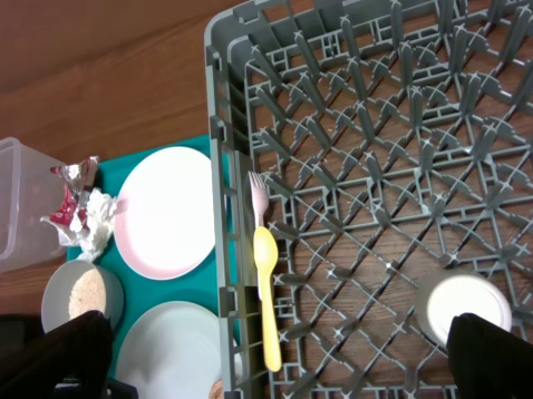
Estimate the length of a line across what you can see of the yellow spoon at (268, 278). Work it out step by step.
Real size ≈ 15.5 cm
Edge pixels: (263, 226), (277, 370)
Size in the image = √((277 - 263)² + (370 - 226)²) = 145 px
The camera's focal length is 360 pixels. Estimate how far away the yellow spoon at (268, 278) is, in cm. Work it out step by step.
Depth = focal length × real size / size in the image = 360 × 15.5 / 145 = 38.5 cm
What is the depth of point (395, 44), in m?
0.432
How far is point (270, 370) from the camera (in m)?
0.395
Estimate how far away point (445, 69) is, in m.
0.412
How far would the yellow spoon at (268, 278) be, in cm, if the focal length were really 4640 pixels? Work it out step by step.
Depth = focal length × real size / size in the image = 4640 × 15.5 / 145 = 496.0 cm
